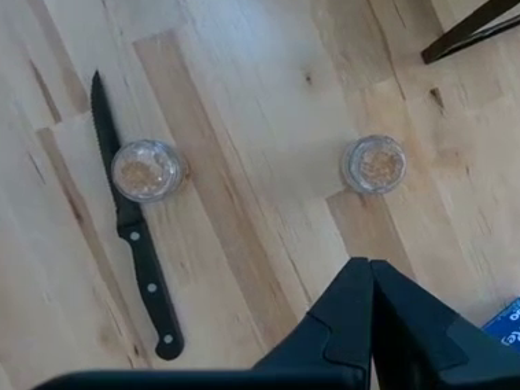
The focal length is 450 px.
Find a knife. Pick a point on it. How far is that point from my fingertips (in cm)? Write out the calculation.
Where the fingertips would meet: at (370, 275), depth: about 10.9 cm
Knife: at (132, 227), depth: about 31.9 cm
Ahead = object depth - fingertip depth = 31.9 - 10.9 = 21.0 cm
Right of the fingertips: about -15.1 cm
Down from the fingertips: about 0.1 cm
Distance = sqrt(ahead^2 + right^2 + down^2) = sqrt(21.0^2 + (-15.1)^2 + 0.1^2) = 25.9 cm
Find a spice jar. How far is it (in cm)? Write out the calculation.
Location: (150, 169)
Edge pixels: (123, 146), (170, 193)
Apparent span = sqrt((170 - 123)^2 + (193 - 146)^2) = 66 px
True span: about 3.9 cm
Depth = focal length * true span / apparent span = 450 * 3.9 / 66 = 26.6 cm
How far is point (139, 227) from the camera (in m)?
0.319
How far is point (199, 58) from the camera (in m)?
0.327
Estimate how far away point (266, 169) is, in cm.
33.8
